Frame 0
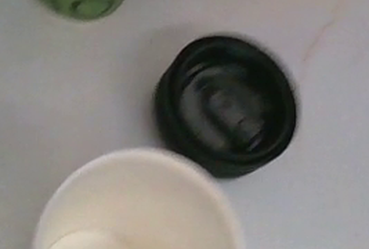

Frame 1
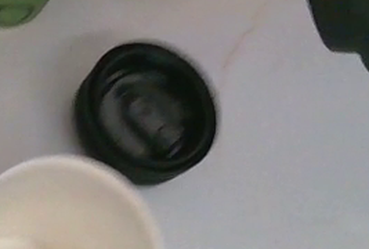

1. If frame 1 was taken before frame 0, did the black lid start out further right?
No.
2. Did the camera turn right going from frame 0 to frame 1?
Yes.
